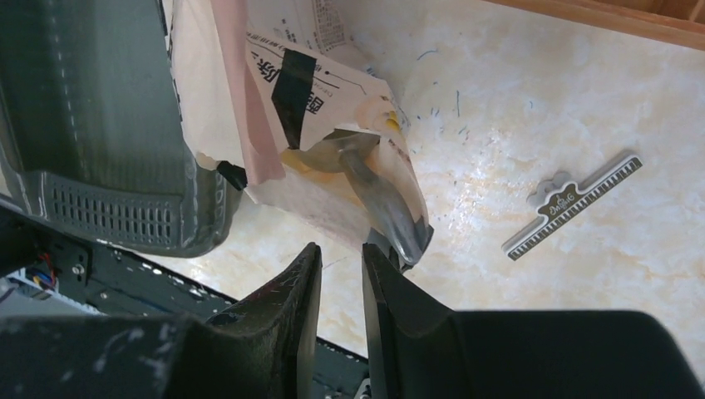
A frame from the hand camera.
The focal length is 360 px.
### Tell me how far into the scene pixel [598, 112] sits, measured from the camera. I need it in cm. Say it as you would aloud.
thirty-two centimetres

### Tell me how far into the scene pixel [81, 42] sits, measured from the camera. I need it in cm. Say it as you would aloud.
thirty-nine centimetres

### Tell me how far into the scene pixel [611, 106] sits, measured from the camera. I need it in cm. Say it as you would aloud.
thirty-two centimetres

